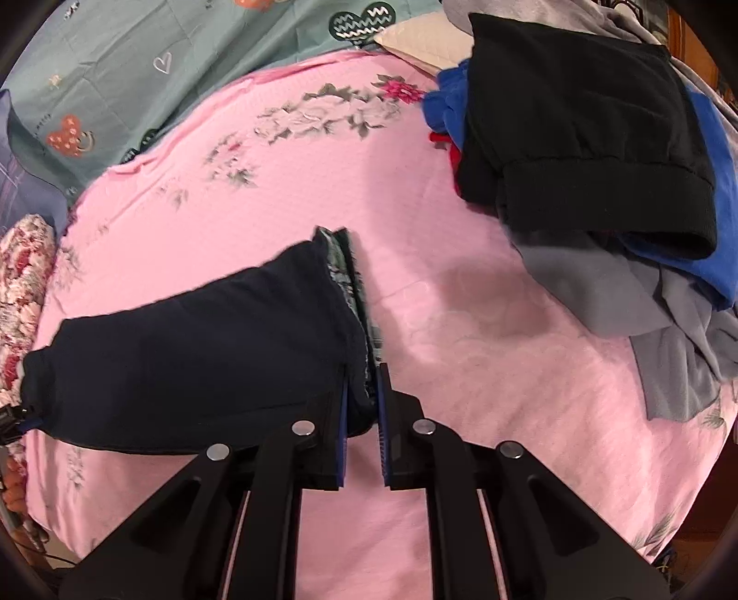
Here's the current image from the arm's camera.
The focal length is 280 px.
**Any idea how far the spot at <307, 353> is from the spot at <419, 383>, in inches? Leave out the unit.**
2.4

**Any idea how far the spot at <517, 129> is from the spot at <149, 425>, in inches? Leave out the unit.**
11.2

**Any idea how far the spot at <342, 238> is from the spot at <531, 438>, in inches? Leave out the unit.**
6.5

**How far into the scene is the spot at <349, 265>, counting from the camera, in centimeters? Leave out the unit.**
17.5

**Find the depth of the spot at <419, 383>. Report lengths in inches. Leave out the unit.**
5.6

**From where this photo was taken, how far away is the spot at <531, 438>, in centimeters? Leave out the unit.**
11.0

